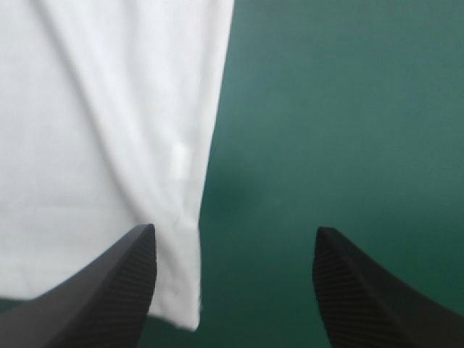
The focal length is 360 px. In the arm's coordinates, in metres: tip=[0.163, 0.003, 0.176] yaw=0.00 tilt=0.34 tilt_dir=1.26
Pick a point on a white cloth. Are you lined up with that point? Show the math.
White cloth: pixel (110, 83)
Where the gripper would land: (214, 200)
Offset right in the picture ≈ -0.063 m
Offset up in the picture ≈ 0.071 m
Picture right, in the arm's axes = (cos(yaw), sin(yaw)) = (cos(0.00), sin(0.00)) = (1.000, 0.000)
Picture up, in the arm's axes = (-sin(yaw), cos(yaw)) = (0.000, 1.000)
Move = offset right * picture right + offset up * picture up = -0.063 * (1.000, 0.000) + 0.071 * (0.000, 1.000) = (-0.063, 0.071) m
Goal = tip + move = (0.163, 0.003) + (-0.063, 0.071) = (0.100, 0.074) m
Length of the move = sqrt((-0.063)^2 + 0.071^2) = 0.095 m
Lined up (within 0.02 m)? 0.095 >= 0.02, so no
